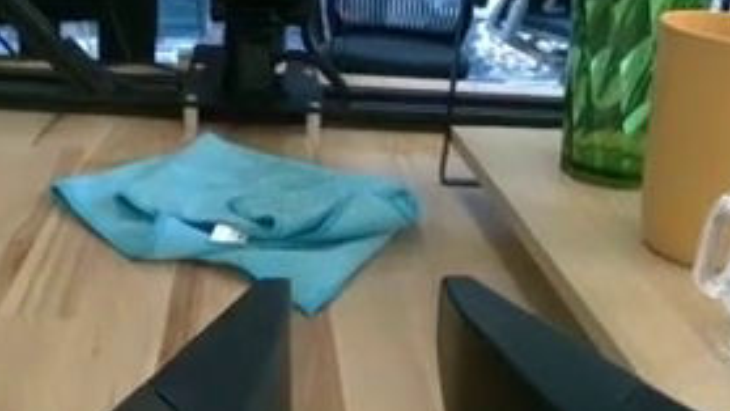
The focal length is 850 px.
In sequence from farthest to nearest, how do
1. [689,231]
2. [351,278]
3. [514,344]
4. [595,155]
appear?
[595,155] > [351,278] > [689,231] > [514,344]

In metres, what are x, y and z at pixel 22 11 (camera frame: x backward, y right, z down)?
(-0.707, -0.296, -0.167)

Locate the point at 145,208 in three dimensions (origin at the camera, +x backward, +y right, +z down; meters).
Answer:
(-0.538, -0.141, 0.001)

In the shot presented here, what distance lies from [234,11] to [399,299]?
34.6 cm

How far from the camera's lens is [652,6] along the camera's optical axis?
51.8 centimetres

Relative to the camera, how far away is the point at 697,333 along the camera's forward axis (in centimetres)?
40.9

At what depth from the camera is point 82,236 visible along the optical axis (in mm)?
527

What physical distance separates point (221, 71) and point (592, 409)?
73.1 cm

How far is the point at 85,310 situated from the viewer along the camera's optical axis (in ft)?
1.477

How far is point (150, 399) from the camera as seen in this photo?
0.071 metres

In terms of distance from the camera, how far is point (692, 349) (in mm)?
395

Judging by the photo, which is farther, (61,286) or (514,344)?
(61,286)

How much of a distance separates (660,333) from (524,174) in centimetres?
19.0

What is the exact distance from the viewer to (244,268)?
50.5cm

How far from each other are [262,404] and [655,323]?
1.221 ft

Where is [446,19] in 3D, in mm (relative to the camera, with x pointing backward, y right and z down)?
(-3464, 324, -756)

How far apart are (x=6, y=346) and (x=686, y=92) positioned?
1.189 ft

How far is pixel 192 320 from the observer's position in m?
0.451

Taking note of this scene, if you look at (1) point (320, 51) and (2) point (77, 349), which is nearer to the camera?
(2) point (77, 349)

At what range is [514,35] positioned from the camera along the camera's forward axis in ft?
11.889

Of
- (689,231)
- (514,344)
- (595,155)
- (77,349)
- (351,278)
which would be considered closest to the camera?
(514,344)

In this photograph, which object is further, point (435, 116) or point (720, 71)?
point (435, 116)

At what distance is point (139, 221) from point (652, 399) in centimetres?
48.9
